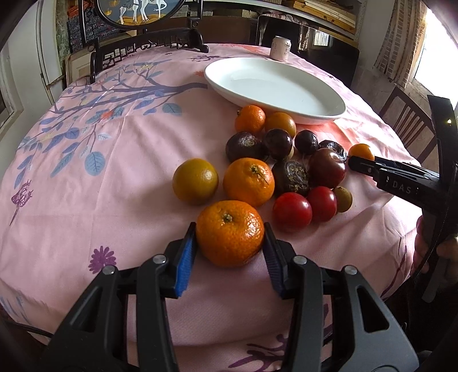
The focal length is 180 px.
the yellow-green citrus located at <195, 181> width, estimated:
3.4 centimetres
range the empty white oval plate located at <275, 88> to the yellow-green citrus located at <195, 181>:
26.6 centimetres
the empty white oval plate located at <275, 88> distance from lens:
29.0 centimetres
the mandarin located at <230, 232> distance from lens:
9.6 centimetres
